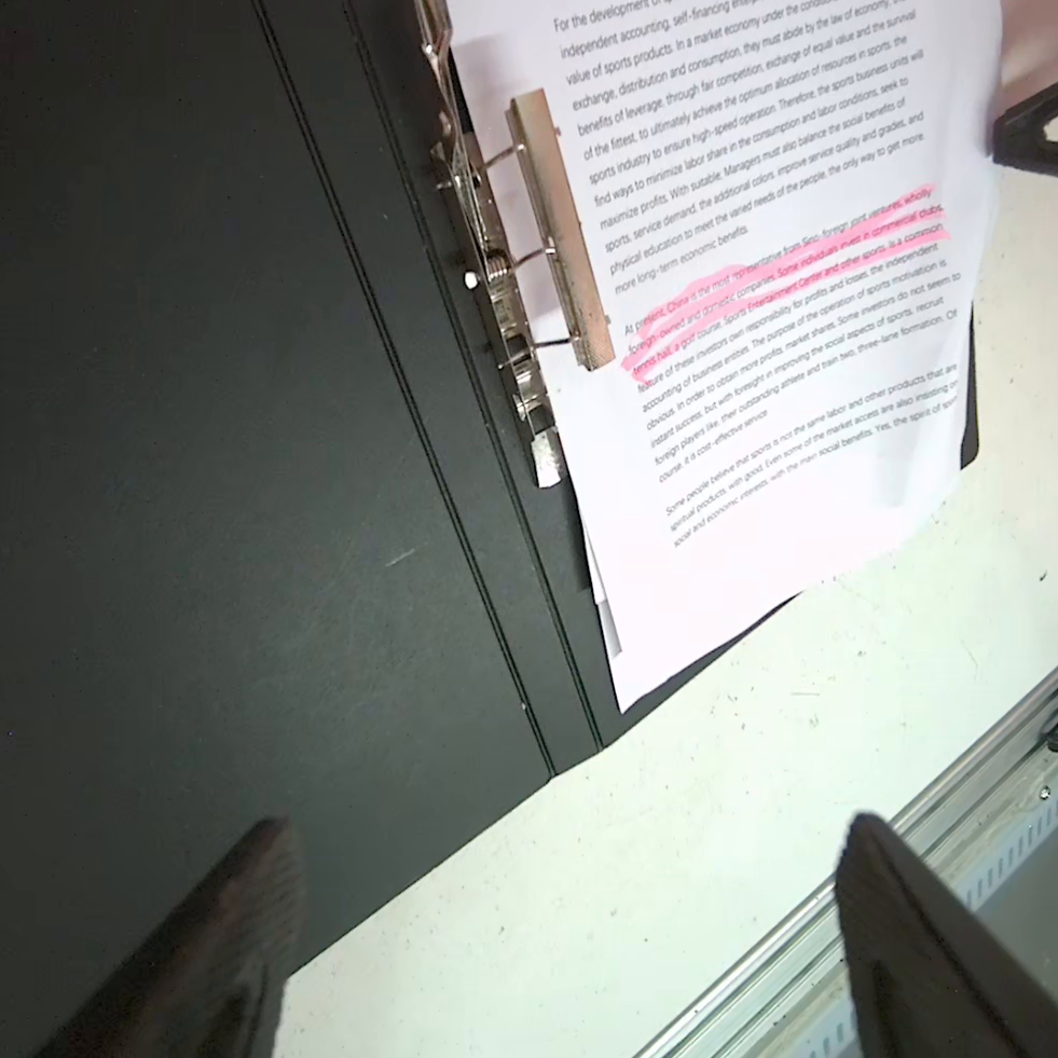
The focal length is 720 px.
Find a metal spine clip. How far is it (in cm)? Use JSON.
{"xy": [461, 164], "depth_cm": 18.8}
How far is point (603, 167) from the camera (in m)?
0.22
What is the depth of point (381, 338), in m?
0.20
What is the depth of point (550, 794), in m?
0.27
